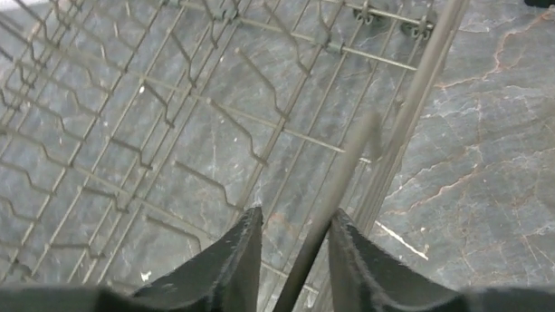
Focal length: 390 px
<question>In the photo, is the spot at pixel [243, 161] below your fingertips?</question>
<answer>No.</answer>
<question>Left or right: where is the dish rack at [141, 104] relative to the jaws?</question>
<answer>Left.</answer>
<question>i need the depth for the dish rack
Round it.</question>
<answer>Approximately 17 inches.</answer>
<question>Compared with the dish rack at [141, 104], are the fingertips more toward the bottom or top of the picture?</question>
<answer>Bottom.</answer>
